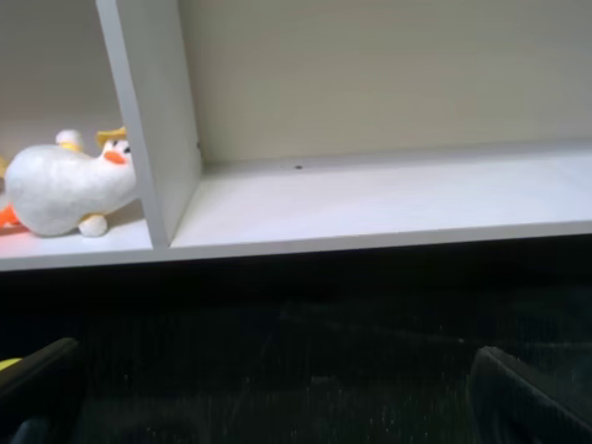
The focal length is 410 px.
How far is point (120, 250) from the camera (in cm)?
31.8
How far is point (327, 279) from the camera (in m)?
0.40
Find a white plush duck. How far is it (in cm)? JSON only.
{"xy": [67, 186], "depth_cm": 31.4}
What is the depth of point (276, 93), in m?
0.45
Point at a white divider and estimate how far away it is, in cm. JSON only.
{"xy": [141, 24], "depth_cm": 28.6}
